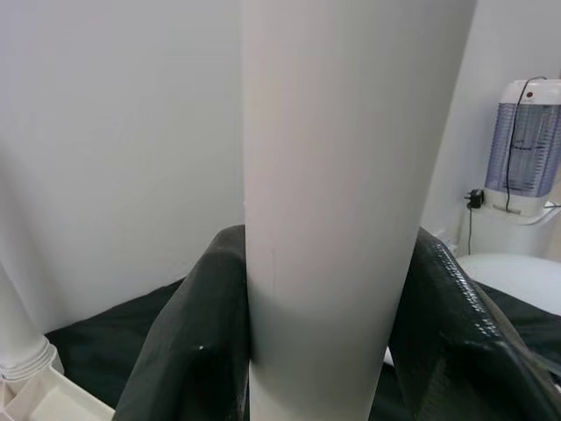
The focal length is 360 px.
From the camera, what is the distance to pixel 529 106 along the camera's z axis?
0.80m

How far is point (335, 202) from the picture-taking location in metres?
0.06

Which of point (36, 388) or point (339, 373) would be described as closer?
point (339, 373)

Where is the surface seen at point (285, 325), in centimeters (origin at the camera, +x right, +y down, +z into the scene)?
(0.0, 2.1, 6.6)

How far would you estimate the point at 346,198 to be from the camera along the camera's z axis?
0.180 feet

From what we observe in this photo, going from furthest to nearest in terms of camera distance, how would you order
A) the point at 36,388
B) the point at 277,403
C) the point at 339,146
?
the point at 36,388 > the point at 277,403 > the point at 339,146

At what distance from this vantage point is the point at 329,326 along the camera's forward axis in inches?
2.53

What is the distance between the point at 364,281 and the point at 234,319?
23 millimetres

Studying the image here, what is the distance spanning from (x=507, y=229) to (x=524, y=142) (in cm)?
22.8

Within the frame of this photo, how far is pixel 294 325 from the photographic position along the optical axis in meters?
0.07

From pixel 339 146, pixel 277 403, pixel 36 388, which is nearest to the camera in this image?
pixel 339 146

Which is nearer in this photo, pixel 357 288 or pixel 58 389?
pixel 357 288

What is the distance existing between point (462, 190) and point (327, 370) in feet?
3.02

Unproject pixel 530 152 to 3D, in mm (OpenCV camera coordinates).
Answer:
(567, -130, 815)

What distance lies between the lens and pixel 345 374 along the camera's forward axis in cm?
7.1

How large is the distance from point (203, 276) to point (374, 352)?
3.8cm

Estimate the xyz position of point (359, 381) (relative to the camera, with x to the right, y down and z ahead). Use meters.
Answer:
(0.016, 0.036, 0.074)

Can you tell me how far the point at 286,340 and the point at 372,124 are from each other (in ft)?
0.14

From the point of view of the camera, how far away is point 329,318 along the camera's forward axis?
2.49 inches

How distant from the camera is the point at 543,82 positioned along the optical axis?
0.77 m

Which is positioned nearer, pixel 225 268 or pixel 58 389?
pixel 225 268

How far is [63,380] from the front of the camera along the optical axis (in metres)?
0.40
